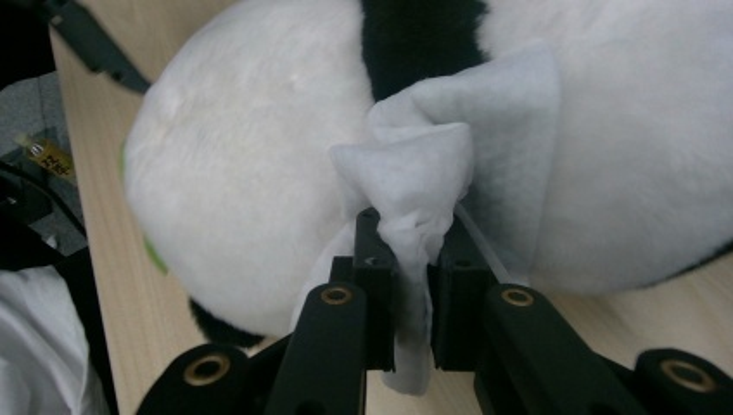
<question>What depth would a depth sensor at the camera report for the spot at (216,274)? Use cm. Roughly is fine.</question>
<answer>12 centimeters</answer>
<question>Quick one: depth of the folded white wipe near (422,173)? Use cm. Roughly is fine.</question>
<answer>8 centimeters</answer>
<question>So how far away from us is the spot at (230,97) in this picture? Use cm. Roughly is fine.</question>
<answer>13 centimeters</answer>
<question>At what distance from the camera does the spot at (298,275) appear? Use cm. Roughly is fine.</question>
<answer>11 centimeters</answer>
